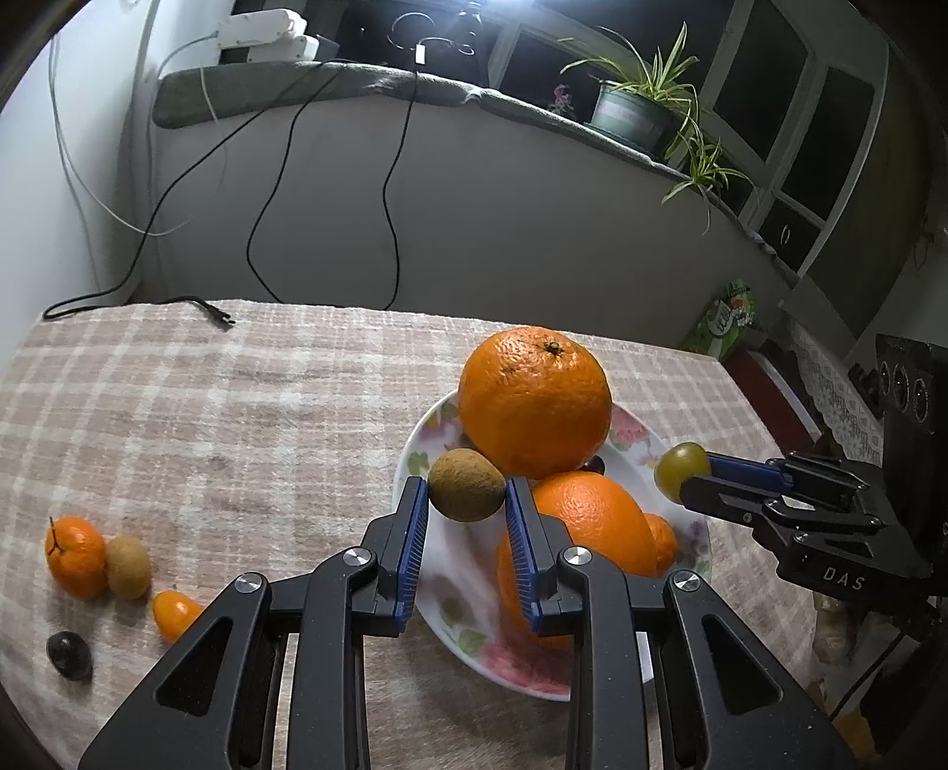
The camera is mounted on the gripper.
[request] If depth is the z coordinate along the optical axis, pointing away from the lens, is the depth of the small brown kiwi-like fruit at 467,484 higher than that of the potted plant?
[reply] No.
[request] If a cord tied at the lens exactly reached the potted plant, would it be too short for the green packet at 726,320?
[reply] Yes.
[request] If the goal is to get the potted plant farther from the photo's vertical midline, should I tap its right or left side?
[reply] Left.
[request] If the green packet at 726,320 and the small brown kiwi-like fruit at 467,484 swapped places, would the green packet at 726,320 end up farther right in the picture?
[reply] No.
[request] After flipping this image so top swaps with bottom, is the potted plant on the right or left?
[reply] Right.
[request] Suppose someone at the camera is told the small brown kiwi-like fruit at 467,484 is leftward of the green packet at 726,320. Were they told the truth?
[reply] Yes.
